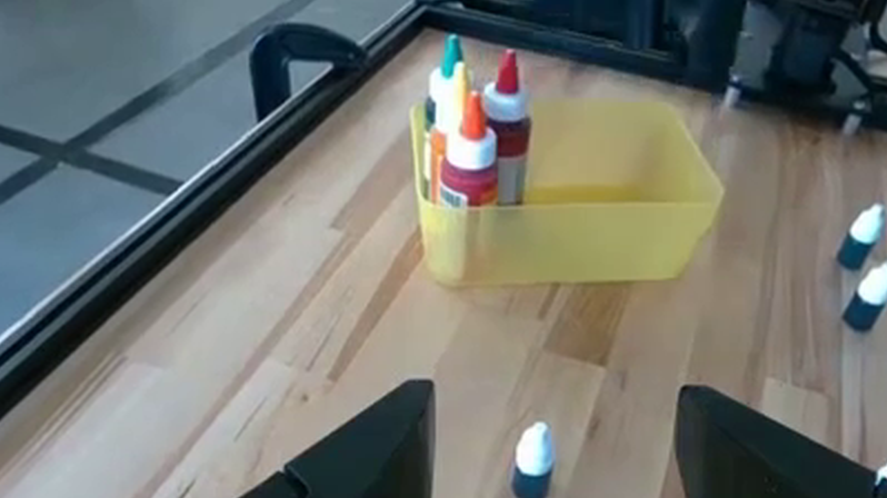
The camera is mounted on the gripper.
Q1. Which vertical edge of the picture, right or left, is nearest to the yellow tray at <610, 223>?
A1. right

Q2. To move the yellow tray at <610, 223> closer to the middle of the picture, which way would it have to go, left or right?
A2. left

